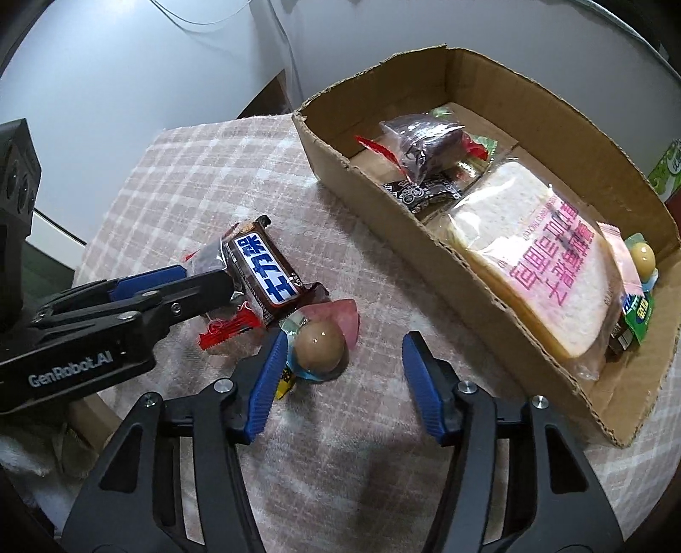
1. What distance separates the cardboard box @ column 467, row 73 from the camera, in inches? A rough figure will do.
It's about 6 inches away.
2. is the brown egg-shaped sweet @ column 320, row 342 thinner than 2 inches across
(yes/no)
yes
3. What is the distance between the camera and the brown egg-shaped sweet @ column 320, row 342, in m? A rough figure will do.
I'd say 0.13 meters.
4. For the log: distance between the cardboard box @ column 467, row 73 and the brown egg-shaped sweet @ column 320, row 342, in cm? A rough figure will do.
Roughly 24 centimeters in a straight line.
